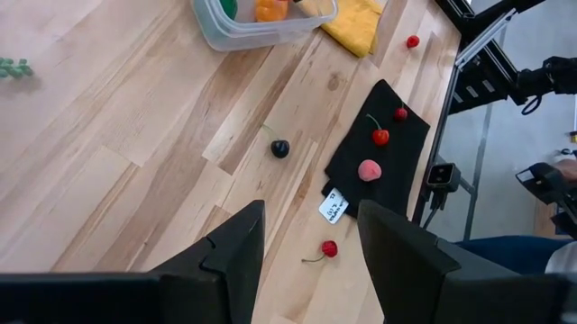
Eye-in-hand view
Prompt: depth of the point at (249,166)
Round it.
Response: I'd say 38 centimetres.

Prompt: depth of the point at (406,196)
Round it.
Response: I'd say 49 centimetres.

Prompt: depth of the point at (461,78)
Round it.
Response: I'd say 82 centimetres.

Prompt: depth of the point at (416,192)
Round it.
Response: I'd say 53 centimetres.

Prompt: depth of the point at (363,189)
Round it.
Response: I'd say 45 centimetres.

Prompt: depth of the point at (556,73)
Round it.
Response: I'd say 73 centimetres.

